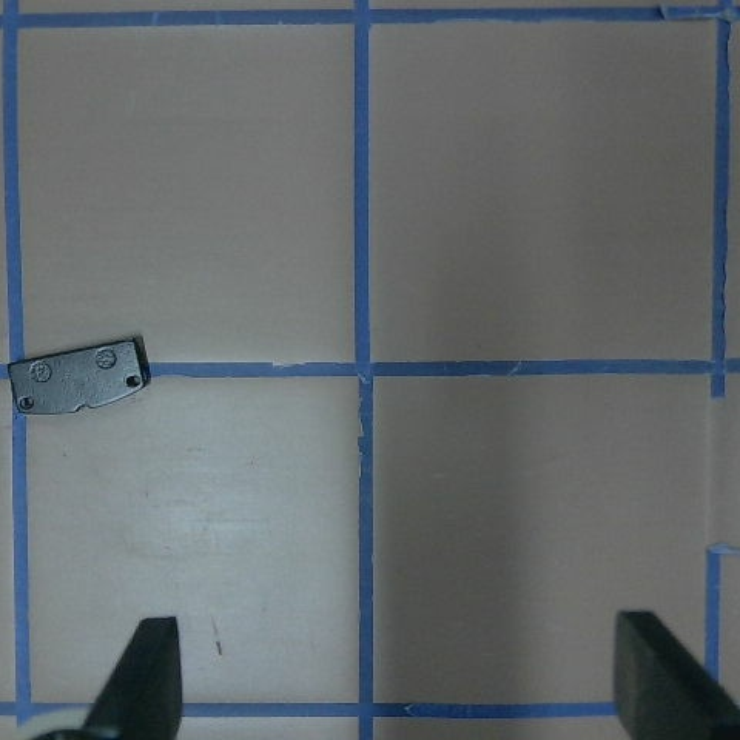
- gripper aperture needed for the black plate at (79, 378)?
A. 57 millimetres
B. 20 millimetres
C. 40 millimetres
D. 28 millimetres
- C
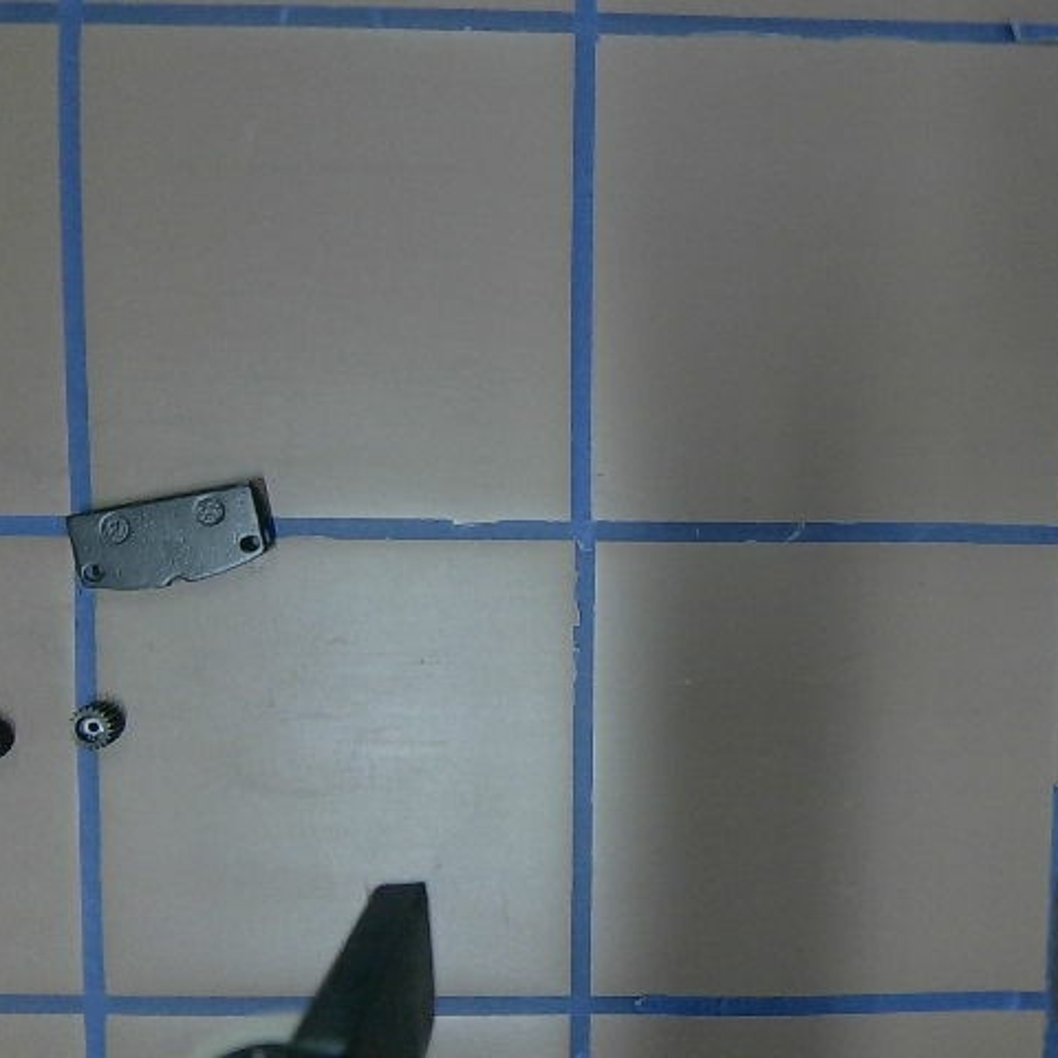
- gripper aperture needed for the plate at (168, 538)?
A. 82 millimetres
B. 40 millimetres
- B
